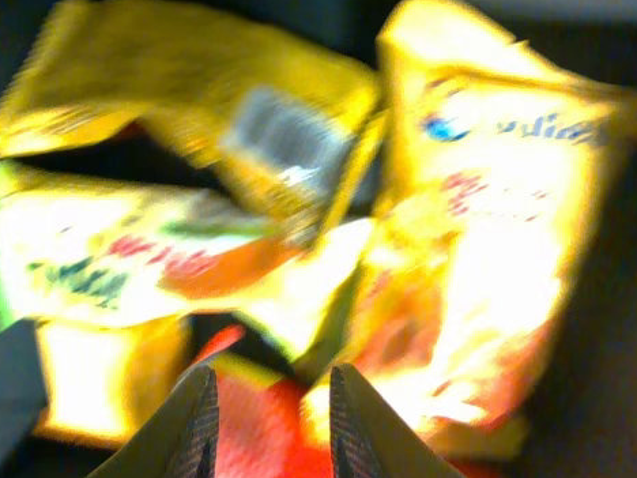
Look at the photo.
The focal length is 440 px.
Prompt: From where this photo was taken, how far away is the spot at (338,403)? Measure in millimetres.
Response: Its depth is about 85 millimetres.

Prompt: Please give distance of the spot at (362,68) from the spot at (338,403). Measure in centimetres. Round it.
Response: It's about 9 centimetres.

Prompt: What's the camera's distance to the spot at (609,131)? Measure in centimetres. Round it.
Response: It's roughly 11 centimetres from the lens.

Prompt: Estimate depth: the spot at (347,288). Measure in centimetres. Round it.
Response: Looks like 13 centimetres.

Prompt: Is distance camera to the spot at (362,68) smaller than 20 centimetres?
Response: Yes.

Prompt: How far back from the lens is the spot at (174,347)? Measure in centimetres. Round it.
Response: Depth: 15 centimetres.

